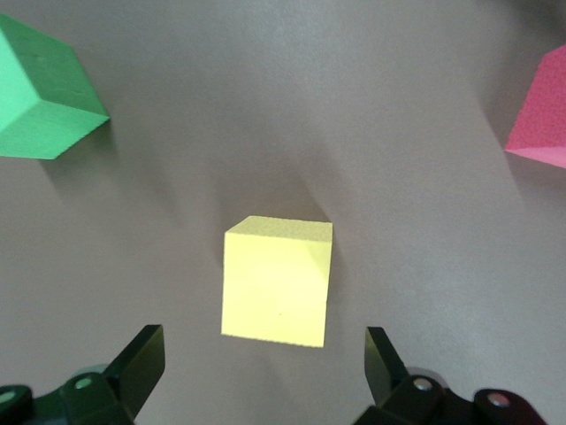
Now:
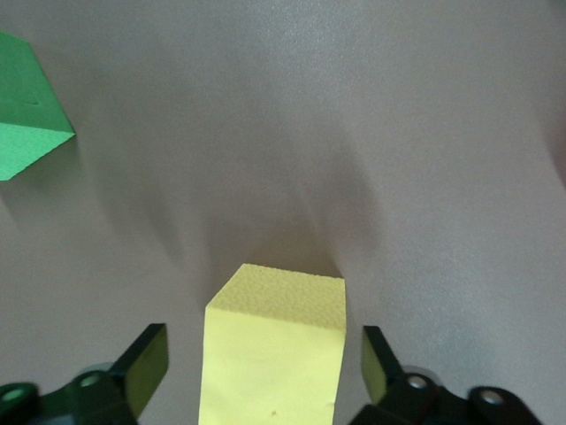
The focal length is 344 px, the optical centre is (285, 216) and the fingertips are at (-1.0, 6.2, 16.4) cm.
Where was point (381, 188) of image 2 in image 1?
[357, 147]
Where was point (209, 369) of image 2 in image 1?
[228, 283]
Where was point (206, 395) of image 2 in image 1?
[227, 304]
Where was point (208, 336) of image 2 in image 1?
[227, 256]
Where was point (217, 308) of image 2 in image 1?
[235, 233]
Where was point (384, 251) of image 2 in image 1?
[361, 198]
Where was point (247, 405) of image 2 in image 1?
[259, 309]
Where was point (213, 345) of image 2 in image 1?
[231, 264]
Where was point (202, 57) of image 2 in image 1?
[212, 50]
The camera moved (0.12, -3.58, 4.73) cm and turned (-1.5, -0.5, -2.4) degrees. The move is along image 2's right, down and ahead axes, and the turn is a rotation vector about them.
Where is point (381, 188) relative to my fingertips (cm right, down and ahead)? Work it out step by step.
Same point in image 1: (357, 147)
Lens distortion: small
Without the rotation = (357, 147) rotated by (1.5, 0.5, 2.4) degrees = (364, 141)
Disparity in y = 141 − 188 = -47 px
Pixels from centre = 141 − 216 = -75 px
Depth = (focal length × move down − pixels from centre × move ahead) / disparity = (344 × (-3.58) − (-75) × 4.73) / (-47) = (-1231.52 − (-354.75)) / (-47) = -876.77 / (-47) = 18.7 cm
Right of the camera = (x − centre x) × depth / focal length = (381 − 285) × 18.7 / 344 = 5.2 cm
Down from the camera = (y − centre y) × depth / focal length = (188 − 216) × 18.7 / 344 = -1.5 cm
From the fingertips = (right, down, depth) − fingertips = (5.2, -1.5, 18.7) − (-1.0, 6.2, 16.4) = (6.2, -7.7, 2.3) cm
Between the fingers? no
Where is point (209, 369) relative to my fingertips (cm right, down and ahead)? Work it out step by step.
Same point in image 1: (228, 283)
Lens distortion: small
Without the rotation = (228, 283) rotated by (1.5, 0.5, 2.4) degrees = (229, 271)
Disparity in y = 271 − 369 = -98 px
Pixels from centre = 271 − 216 = 55 px
Depth = (focal length × move down − pixels from centre × move ahead) / disparity = (344 × (-3.58) − 55 × 4.73) / (-98) = (-1231.52 − 260.15) / (-98) = -1491.67 / (-98) = 15.2 cm
Right of the camera = (x − centre x) × depth / focal length = (209 − 285) × 15.2 / 344 = -3.4 cm
Down from the camera = (y − centre y) × depth / focal length = (369 − 216) × 15.2 / 344 = 6.8 cm
From the fingertips = (right, down, depth) − fingertips = (-3.4, 6.8, 15.2) − (-1.0, 6.2, 16.4) = (-2.4, 0.6, -1.2) cm
Between the fingers? maybe
